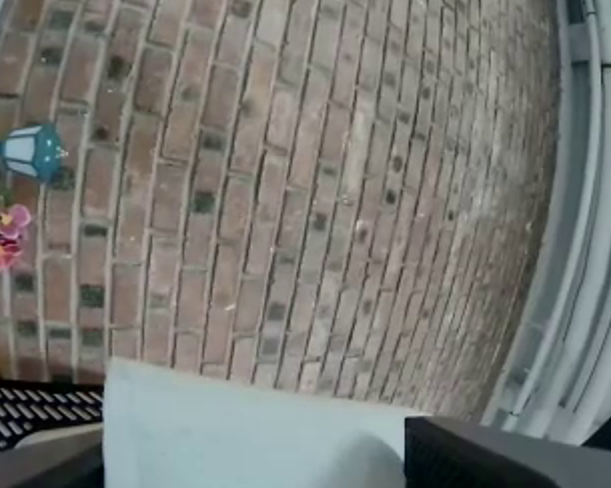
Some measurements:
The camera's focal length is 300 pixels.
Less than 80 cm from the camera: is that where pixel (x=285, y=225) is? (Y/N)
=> Y
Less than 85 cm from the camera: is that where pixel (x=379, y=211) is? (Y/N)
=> Y
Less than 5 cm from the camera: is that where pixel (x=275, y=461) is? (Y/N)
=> N
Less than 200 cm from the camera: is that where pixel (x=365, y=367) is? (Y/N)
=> Y
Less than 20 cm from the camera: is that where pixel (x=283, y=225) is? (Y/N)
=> N
